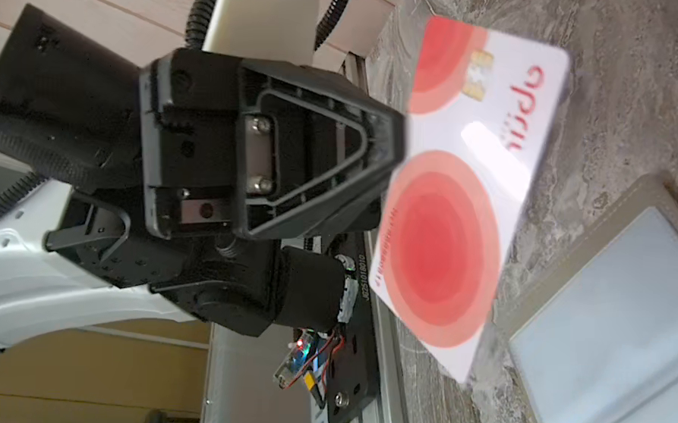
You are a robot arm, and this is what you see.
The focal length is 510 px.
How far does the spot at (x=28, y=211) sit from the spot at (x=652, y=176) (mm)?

363

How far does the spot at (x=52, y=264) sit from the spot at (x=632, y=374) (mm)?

329

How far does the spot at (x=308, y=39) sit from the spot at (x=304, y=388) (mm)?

345

